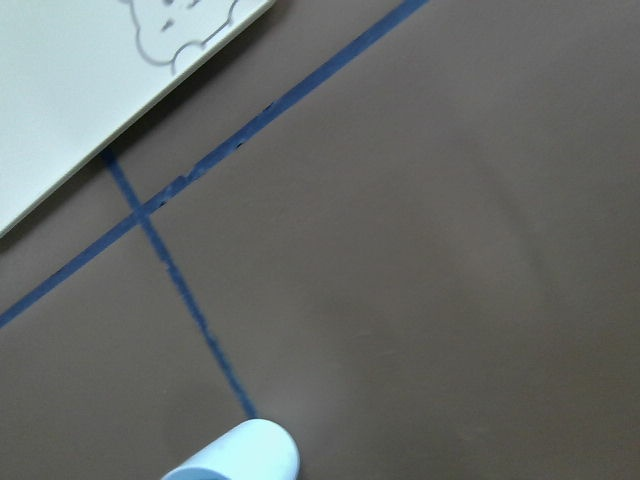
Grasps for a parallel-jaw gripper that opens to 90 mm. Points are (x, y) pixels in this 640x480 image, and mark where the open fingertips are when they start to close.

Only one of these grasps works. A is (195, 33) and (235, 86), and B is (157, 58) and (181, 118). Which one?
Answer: A

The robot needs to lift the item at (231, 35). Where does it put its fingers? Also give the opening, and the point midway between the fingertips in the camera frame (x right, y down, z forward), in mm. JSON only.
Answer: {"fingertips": [[199, 48], [218, 79]], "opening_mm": 27, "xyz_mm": [-81, -125, 332]}

